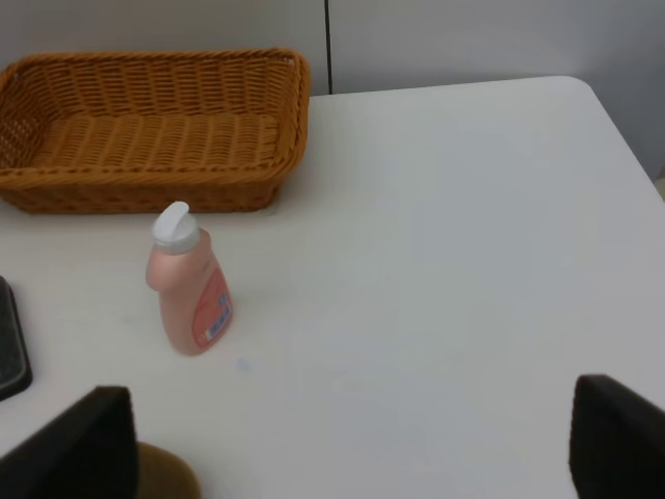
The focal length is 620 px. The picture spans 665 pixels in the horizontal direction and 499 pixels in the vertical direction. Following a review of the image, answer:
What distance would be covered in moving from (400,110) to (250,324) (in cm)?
30.7

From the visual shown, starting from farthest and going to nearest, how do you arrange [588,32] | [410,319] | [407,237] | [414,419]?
[588,32]
[407,237]
[410,319]
[414,419]

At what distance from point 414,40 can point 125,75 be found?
29.8 centimetres

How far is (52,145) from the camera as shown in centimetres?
64.0

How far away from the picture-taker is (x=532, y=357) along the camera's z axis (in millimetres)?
444

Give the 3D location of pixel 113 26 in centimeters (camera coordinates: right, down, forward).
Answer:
(-21.9, -23.0, 63.9)

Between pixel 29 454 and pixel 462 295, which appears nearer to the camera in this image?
pixel 29 454

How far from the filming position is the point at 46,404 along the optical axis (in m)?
0.435

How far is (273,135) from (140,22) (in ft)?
0.572

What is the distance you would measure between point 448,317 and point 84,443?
395 mm

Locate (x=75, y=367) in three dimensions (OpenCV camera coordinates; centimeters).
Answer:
(-18.4, 8.2, 45.6)

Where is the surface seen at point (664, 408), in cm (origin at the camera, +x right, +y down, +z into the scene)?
(21.8, 10.0, 41.3)

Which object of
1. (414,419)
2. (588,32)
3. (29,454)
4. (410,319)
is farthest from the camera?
(588,32)

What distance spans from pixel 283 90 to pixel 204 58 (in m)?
0.082

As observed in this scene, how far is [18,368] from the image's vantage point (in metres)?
0.441

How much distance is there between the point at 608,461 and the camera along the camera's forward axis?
10.2 cm

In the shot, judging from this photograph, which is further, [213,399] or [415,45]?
[415,45]

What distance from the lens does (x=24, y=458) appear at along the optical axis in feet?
0.293

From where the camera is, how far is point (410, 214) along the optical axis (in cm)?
55.0

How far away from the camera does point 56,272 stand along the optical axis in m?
0.521

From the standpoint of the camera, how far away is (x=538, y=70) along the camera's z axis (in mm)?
690

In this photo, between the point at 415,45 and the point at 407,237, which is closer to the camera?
the point at 407,237

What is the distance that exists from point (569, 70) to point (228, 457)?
0.546 m
